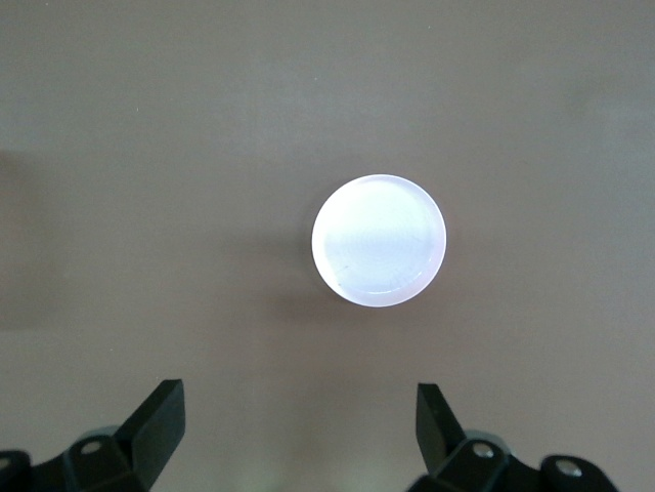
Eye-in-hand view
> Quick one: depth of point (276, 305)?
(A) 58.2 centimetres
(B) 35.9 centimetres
A
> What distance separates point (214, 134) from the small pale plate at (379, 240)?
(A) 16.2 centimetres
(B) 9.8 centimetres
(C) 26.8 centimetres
C
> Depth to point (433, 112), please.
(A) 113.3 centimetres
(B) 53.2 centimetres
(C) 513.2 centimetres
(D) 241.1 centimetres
B
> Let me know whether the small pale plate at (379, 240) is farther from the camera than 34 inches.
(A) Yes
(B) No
B
